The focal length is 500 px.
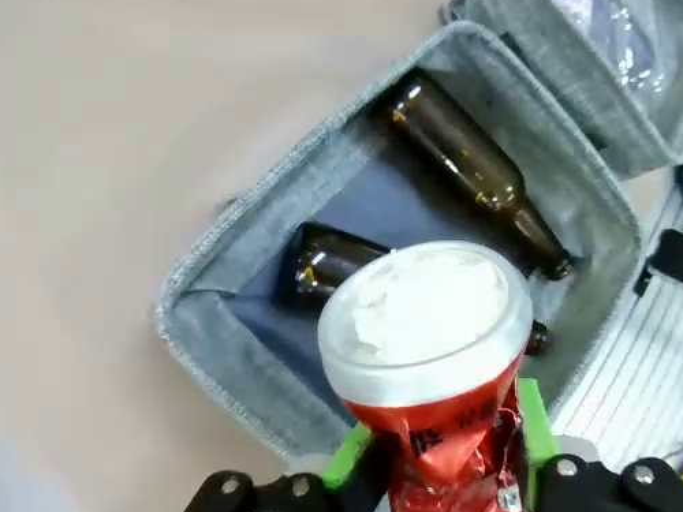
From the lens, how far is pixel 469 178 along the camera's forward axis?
1.098ft

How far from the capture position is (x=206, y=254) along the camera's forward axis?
0.237 m

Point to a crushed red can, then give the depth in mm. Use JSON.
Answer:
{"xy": [441, 413], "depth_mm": 109}

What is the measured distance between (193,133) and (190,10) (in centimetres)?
10.5

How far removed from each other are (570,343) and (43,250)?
0.367 meters

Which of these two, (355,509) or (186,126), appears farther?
(186,126)

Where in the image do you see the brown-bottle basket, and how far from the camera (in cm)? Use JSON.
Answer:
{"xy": [202, 344], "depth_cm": 25.0}

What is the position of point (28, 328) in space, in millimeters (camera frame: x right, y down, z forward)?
(-206, 44, 278)

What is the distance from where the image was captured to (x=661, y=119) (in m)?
0.390

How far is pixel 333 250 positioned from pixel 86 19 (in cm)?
26.1

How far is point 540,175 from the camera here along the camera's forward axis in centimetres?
36.8

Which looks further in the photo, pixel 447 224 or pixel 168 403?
pixel 447 224

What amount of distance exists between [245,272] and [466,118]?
0.185 m

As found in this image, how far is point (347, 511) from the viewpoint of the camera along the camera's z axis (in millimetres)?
102

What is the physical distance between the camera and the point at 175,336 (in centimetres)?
22.5

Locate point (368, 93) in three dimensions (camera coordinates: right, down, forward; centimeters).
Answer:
(1.5, -9.3, 27.3)

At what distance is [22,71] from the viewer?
0.295 metres

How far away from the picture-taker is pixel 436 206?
0.363 metres

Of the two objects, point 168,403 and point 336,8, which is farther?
point 336,8
